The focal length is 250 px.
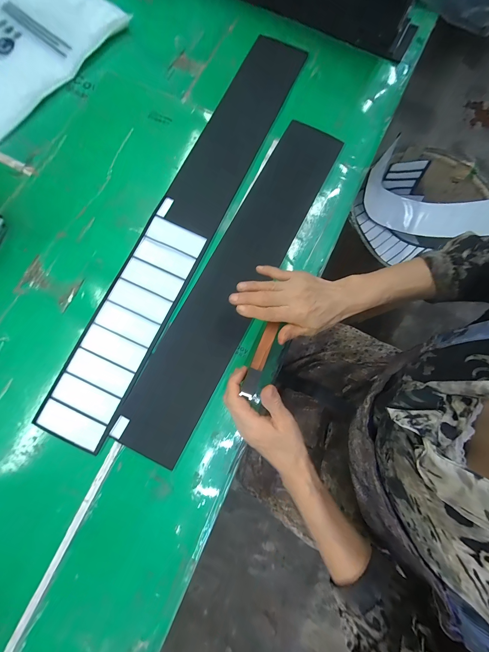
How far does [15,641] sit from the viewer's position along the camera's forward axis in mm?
296

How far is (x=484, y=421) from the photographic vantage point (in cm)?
19.5

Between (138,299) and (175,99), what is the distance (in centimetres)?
37.0

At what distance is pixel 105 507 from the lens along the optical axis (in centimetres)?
32.1

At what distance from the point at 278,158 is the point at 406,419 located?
441 millimetres

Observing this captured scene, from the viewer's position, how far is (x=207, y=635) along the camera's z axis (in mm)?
894

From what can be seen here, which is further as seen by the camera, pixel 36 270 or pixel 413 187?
pixel 413 187

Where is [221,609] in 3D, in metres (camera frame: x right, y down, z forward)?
(-0.081, 0.963, 0.890)

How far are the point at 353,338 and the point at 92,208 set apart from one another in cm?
50.0

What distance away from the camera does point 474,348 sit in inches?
8.29

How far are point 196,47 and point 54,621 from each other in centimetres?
87.2

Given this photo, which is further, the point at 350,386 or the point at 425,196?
the point at 425,196

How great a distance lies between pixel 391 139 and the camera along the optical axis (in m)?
1.21

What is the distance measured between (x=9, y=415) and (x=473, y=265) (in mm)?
607

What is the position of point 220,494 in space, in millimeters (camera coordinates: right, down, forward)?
(-32, 215, 330)

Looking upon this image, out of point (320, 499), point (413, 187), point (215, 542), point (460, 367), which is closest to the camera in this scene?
point (460, 367)

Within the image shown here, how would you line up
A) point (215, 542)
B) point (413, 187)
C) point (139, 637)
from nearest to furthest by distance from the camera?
point (139, 637)
point (413, 187)
point (215, 542)

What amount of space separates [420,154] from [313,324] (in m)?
0.69

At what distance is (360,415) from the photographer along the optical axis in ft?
0.95

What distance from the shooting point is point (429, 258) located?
0.32 m

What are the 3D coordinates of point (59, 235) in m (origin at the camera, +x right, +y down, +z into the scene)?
(-0.283, -0.140, 0.378)

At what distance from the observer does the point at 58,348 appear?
35.5 cm

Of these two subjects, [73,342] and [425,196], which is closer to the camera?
[73,342]
